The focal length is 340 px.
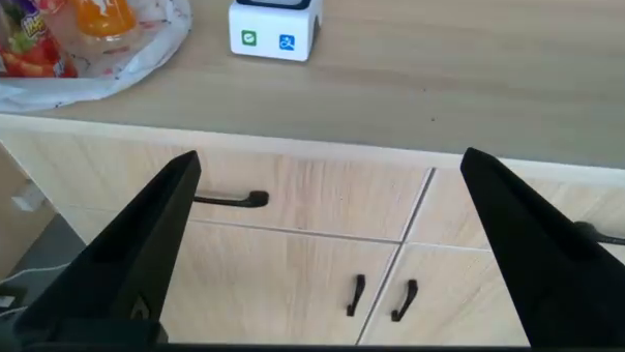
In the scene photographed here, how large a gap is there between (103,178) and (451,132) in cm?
38.7

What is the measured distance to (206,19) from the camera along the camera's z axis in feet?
1.515

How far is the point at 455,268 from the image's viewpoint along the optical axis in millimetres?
513

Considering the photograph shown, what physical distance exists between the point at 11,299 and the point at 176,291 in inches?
34.13

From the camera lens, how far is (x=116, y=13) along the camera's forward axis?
1.294ft

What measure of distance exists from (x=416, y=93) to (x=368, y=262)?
25.6 cm

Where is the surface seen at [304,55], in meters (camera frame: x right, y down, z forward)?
(-0.009, -0.142, 0.400)

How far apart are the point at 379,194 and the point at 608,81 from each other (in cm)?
33.7

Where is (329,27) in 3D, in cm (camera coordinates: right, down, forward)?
(2.4, -20.6, 47.1)

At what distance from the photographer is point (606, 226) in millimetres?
412

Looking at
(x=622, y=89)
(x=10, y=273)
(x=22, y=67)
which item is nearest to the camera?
(x=22, y=67)

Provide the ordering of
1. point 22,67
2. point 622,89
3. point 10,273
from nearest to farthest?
1. point 22,67
2. point 622,89
3. point 10,273

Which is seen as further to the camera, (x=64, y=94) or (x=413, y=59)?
(x=413, y=59)

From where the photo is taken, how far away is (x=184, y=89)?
363 mm

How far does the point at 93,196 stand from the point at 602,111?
61.4 cm

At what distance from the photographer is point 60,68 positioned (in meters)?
0.327

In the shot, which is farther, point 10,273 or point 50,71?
point 10,273

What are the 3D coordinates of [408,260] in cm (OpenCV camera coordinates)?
(14.0, 12.3, 49.8)

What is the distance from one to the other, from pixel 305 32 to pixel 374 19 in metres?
0.162

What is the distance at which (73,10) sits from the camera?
0.388 m

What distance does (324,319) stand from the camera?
2.363ft

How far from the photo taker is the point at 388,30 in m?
0.474

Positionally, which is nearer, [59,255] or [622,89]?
[622,89]
